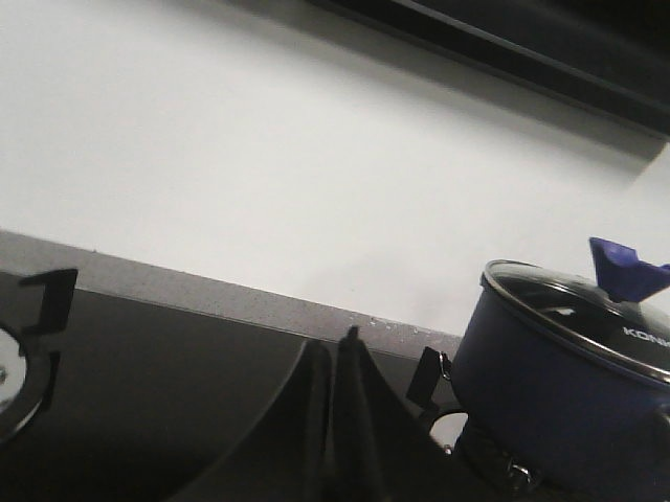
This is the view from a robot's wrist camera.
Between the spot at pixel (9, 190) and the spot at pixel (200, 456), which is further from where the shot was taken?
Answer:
the spot at pixel (9, 190)
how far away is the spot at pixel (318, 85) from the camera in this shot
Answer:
534 mm
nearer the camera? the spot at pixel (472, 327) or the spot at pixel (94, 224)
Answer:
the spot at pixel (472, 327)
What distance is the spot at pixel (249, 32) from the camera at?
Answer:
508 mm
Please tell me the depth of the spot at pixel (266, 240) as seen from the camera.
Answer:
575 mm
